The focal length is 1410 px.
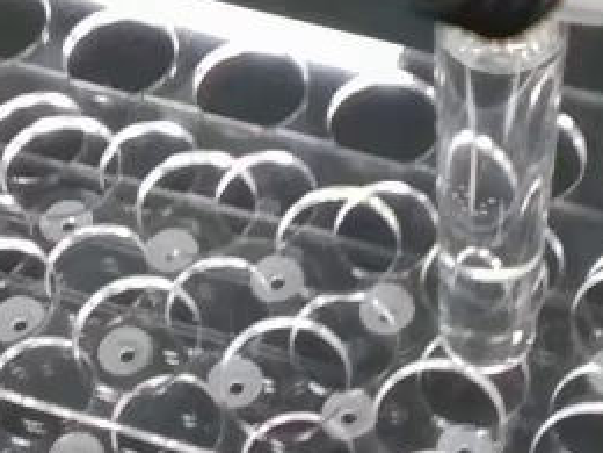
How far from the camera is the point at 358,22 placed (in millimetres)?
335

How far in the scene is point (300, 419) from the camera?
0.261 m

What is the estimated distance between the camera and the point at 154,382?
265mm

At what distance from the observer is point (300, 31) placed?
24.8 cm

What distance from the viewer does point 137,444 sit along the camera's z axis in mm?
275

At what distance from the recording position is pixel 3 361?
263mm

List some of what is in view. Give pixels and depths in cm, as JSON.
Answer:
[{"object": "rack", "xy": [314, 410], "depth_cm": 26.2}, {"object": "test tube", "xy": [495, 224], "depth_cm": 19.8}]
